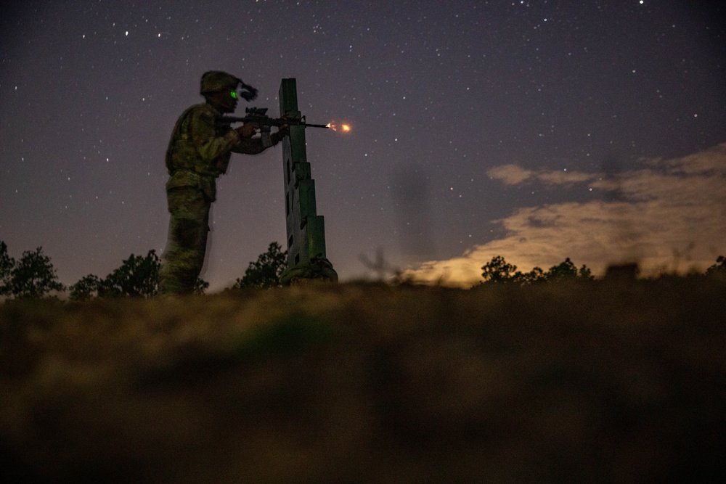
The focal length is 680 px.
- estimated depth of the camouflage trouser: 4.54 metres
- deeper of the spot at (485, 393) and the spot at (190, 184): the spot at (190, 184)
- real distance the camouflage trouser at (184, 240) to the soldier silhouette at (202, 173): 0.52 metres
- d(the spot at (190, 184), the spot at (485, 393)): 3.29 metres
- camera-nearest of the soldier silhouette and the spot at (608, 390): the spot at (608, 390)
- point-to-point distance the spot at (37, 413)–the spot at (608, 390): 1.51 metres
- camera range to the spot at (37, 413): 1.77 metres
